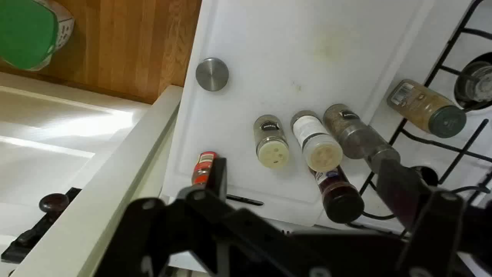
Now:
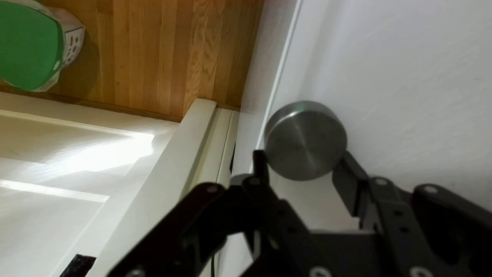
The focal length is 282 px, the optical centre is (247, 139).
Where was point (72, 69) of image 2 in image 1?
[61, 53]
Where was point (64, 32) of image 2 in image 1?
[58, 21]
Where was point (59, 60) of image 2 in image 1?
[53, 45]
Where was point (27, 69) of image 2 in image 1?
[24, 50]
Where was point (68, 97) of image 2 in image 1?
[56, 78]
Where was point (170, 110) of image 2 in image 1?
[146, 94]
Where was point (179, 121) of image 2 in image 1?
[151, 104]
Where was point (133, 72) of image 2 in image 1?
[116, 60]
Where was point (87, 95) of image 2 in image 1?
[72, 77]
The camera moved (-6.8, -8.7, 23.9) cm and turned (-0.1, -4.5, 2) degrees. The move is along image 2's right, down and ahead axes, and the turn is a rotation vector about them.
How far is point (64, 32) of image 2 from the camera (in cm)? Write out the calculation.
Same point in image 1: (58, 21)
Lens distortion: small
Corrected for the turn = (58, 21) rotated by (0.1, 4.5, -2) degrees = (85, 32)
Parallax in x = 85 − 64 = 21 px
Pixels from centre = 85 − 247 = -162 px
Depth = (focal length × move right − pixels from centre × move ahead) ÷ parallax = (282 × (-6.8) − (-162) × 23.9) ÷ 21 = (-1917.6 − (-3871.8)) ÷ 21 = 1954.2 ÷ 21 = 93.1 cm
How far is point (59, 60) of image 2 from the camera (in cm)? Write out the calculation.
Same point in image 1: (53, 45)
Lens distortion: small
Corrected for the turn = (53, 45) rotated by (0.1, 4.5, -2) degrees = (81, 55)
Parallax in x = 81 − 59 = 22 px
Pixels from centre = 81 − 247 = -166 px
Depth = (focal length × move right − pixels from centre × move ahead) ÷ parallax = (282 × (-6.8) − (-166) × 23.9) ÷ 22 = (-1917.6 − (-3967.4)) ÷ 22 = 2049.8 ÷ 22 = 93.2 cm
